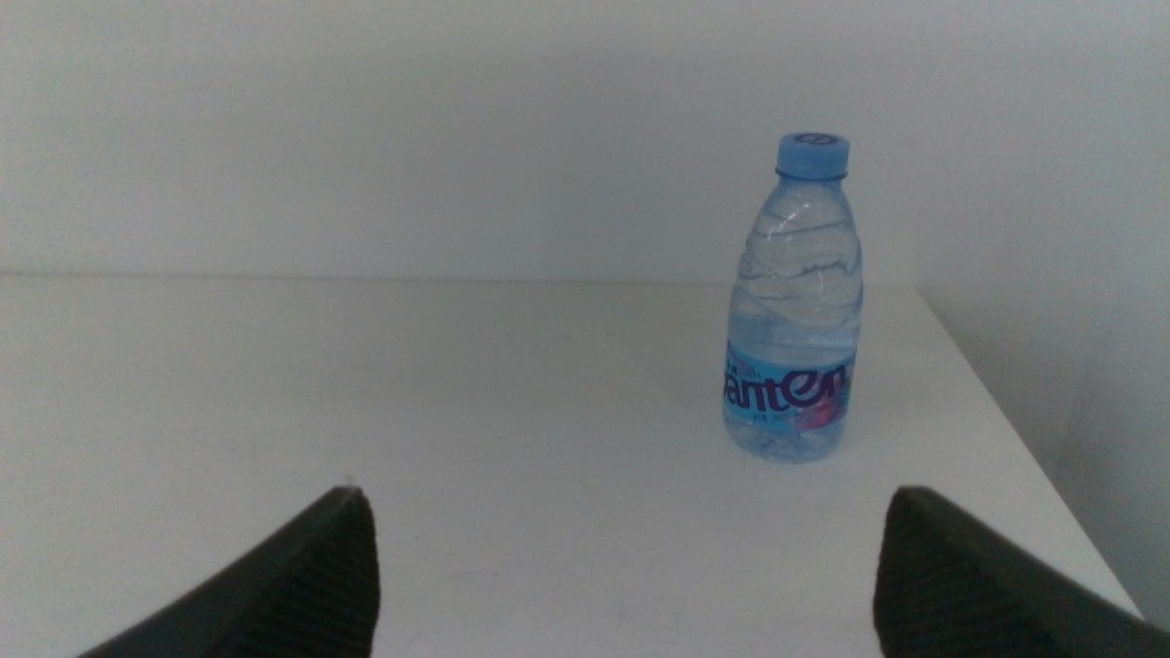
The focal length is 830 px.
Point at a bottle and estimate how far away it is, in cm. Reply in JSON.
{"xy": [794, 317], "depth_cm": 40.6}
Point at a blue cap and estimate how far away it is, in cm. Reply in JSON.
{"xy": [814, 152], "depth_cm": 37.8}
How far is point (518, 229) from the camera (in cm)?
63.7
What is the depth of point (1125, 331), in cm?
59.6
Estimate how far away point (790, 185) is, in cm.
39.3
